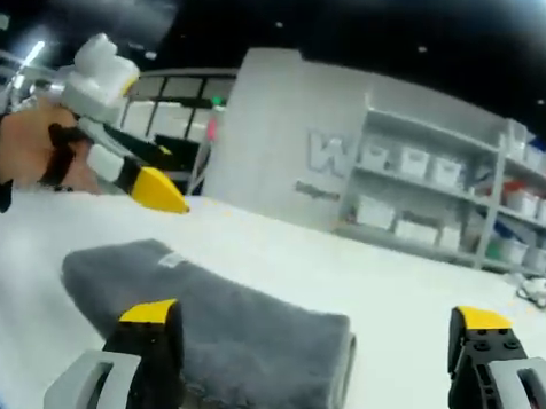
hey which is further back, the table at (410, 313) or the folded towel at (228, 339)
table
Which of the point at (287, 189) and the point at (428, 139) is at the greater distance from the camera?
point at (287, 189)
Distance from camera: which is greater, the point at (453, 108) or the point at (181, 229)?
point at (453, 108)
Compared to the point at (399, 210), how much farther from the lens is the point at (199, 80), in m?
1.23
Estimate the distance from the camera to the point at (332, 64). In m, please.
2.61
